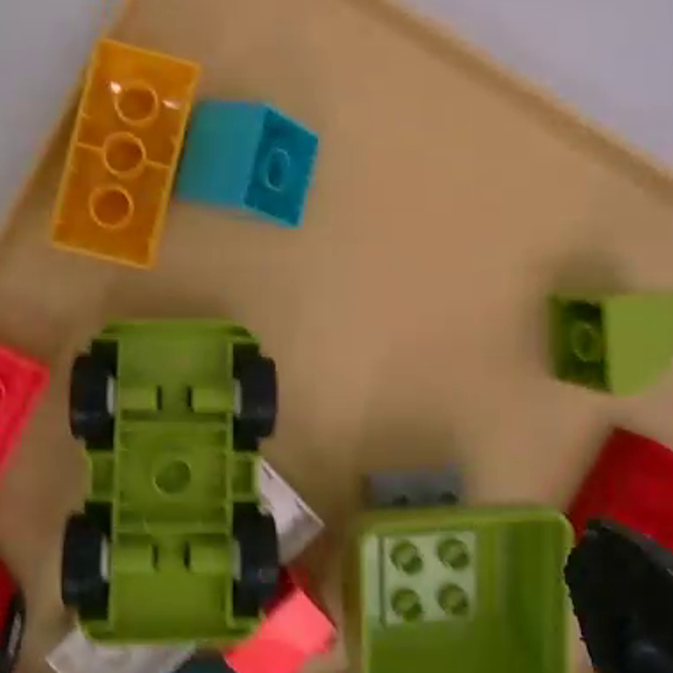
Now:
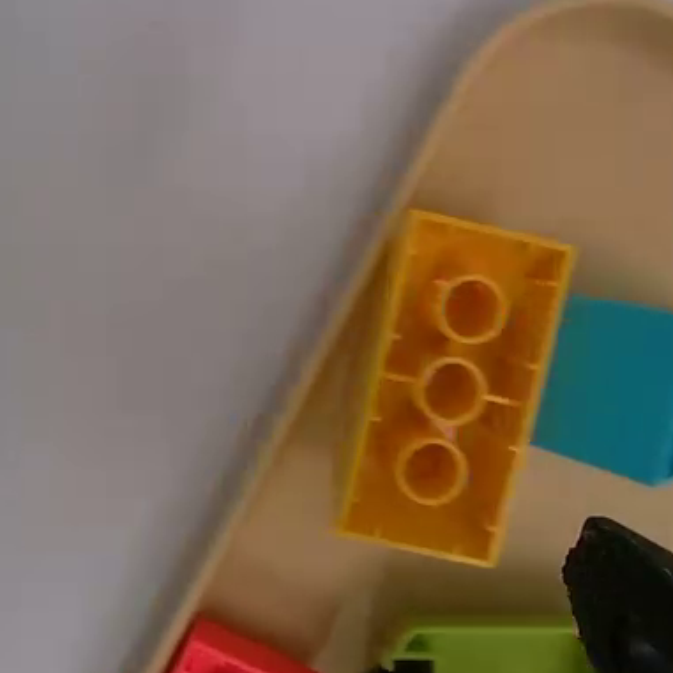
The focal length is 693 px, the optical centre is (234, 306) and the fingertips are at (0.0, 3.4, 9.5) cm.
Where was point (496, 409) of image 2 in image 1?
[152, 169]
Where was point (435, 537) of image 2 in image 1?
[113, 249]
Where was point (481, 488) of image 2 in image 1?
[142, 217]
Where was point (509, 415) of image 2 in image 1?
[160, 173]
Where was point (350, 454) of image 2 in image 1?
[57, 194]
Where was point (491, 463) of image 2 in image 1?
[149, 202]
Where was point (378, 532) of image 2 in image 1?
[75, 244]
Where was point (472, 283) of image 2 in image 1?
[138, 86]
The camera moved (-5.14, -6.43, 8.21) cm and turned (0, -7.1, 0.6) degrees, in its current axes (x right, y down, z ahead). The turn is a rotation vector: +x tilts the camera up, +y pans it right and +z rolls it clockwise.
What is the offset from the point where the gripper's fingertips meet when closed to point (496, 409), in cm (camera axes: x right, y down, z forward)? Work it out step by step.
Same point in image 1: (152, 169)
Lens distortion: small
Corrected for the turn = (152, 169) rotated by (0, 7.1, -0.6) degrees = (237, 170)
Disparity in x = 237 - 496 = -259 px
Pixels from centre = 237 - 234 = 3 px
Depth = (focal length · move right - pixels from centre · move ahead) / disparity = (693 · (-5.14) - 3 · 8.21) / (-259) = (-3562.02 - 24.63) / (-259) = -3586.65 / (-259) = 13.8 cm
Right of the camera = (x - centre x) · depth / focal length = (496 - 234) · 13.8 / 693 = 5.2 cm
Down from the camera = (y - centre y) · depth / focal length = (409 - 306) · 13.8 / 693 = 2.1 cm
Offset = (right, down, depth) - fingertips = (5.2, 2.1, 13.8) - (0.0, 3.4, 9.5) = (5.2, -1.3, 4.3) cm
Between the fingers? no
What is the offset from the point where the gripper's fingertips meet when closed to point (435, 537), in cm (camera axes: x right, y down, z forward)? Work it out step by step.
Same point in image 1: (113, 249)
Lens distortion: small
Corrected for the turn = (113, 249) rotated by (0, 7.1, -0.6) degrees = (199, 251)
Disparity in y = 251 - 537 = -286 px
Pixels from centre = 251 - 306 = -55 px
Depth = (focal length · move down - pixels from centre · move ahead) / disparity = (693 · (-6.43) - (-55) · 8.21) / (-286) = (-4455.99 - (-451.55)) / (-286) = -4004.44 / (-286) = 14.0 cm
Right of the camera = (x - centre x) · depth / focal length = (435 - 234) · 14.0 / 693 = 4.1 cm
Down from the camera = (y - centre y) · depth / focal length = (537 - 306) · 14.0 / 693 = 4.7 cm
Offset = (right, down, depth) - fingertips = (4.1, 4.7, 14.0) - (0.0, 3.4, 9.5) = (4.1, 1.3, 4.5) cm
Between the fingers? no
